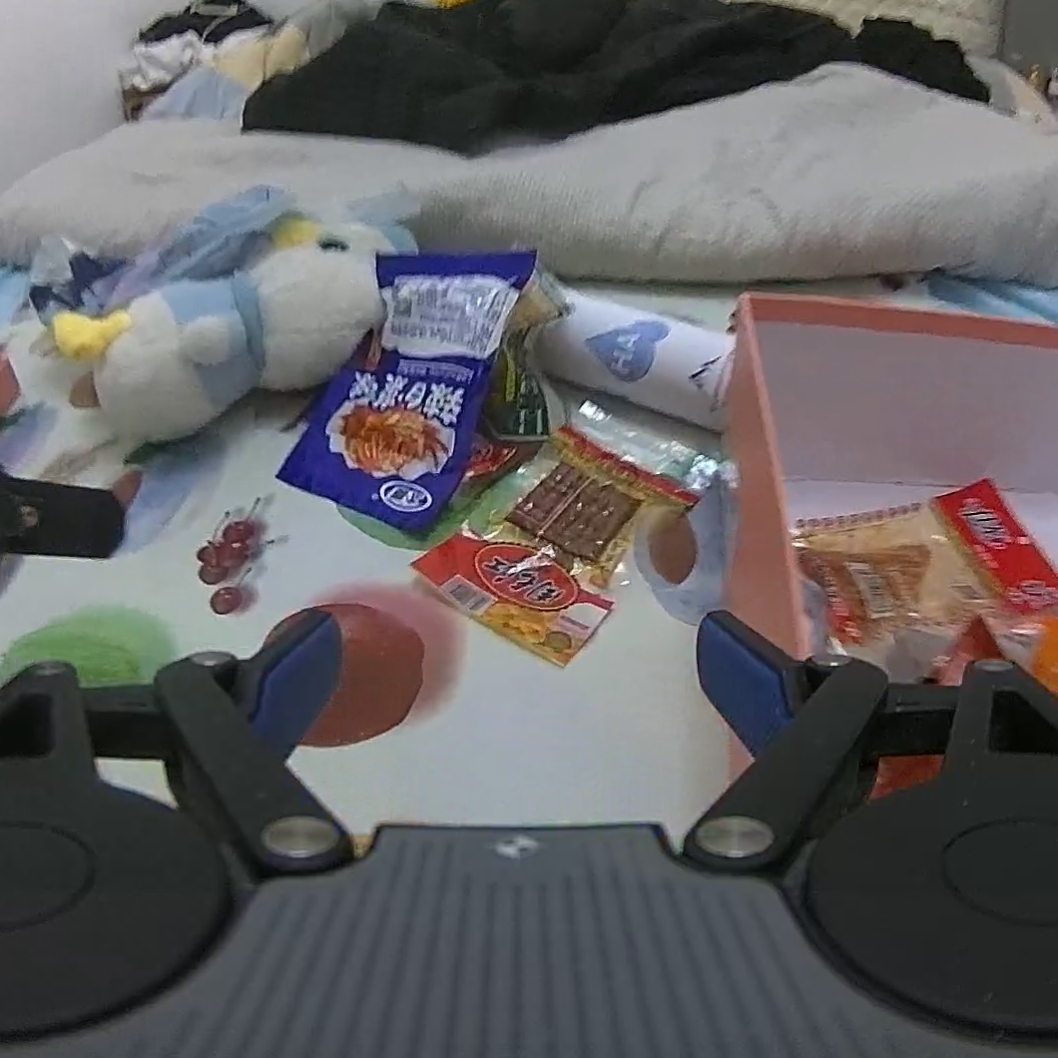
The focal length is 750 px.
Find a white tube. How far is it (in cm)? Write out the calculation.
Location: (629, 354)
Edge pixels: (621, 399), (646, 312)
Size in the image = sqrt((646 - 621)^2 + (399 - 312)^2) = 91 px
Actual size ≈ 5.6 cm
Depth = focal length * actual size / size in the image = 750 * 5.6 / 91 = 46.2 cm
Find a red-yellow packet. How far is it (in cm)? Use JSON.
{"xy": [519, 594], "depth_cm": 36.1}
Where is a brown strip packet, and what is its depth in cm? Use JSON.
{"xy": [579, 504], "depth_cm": 40.3}
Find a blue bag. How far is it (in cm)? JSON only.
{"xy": [399, 419], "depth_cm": 43.0}
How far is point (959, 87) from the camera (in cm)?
108.5
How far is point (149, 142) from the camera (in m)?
0.816
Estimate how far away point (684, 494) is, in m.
0.412
